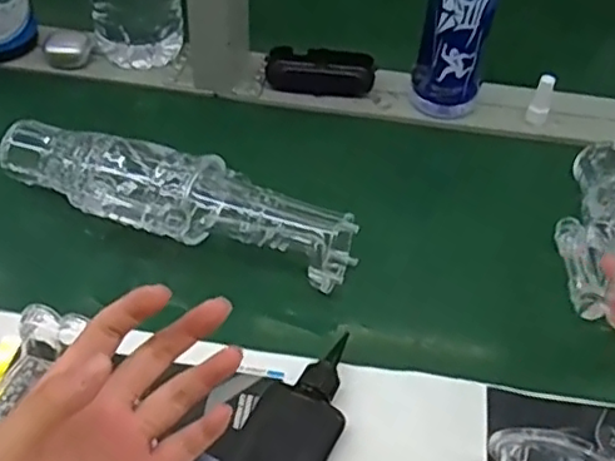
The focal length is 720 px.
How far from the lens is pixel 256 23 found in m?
1.057

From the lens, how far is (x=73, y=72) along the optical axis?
746 mm

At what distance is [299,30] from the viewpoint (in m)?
1.064

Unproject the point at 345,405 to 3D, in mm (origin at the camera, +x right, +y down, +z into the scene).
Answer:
(25, 114, 467)

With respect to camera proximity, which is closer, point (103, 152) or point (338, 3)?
point (103, 152)

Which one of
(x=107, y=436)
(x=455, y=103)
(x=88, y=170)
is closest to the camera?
(x=107, y=436)

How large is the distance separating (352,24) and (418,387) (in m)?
0.705

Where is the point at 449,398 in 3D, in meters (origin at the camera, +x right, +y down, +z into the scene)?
(0.095, 0.113, 0.481)

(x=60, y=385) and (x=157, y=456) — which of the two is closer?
(x=60, y=385)

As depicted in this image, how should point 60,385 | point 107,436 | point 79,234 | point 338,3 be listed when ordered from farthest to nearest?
point 338,3 → point 79,234 → point 107,436 → point 60,385

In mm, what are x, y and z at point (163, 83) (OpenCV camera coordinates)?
(-147, -151, 737)

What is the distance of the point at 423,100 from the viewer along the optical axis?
0.727 meters

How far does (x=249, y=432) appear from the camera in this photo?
17.58 inches

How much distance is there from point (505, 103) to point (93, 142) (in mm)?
400

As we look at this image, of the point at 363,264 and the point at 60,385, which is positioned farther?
the point at 363,264

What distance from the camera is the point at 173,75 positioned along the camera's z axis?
0.744 meters

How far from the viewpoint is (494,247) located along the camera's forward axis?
2.189 feet

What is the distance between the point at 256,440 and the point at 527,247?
1.087ft

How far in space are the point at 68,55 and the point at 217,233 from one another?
0.281m

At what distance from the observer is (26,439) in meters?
0.293

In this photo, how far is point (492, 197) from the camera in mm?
680

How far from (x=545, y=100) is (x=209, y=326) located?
0.493m

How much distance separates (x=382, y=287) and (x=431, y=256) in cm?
5.6
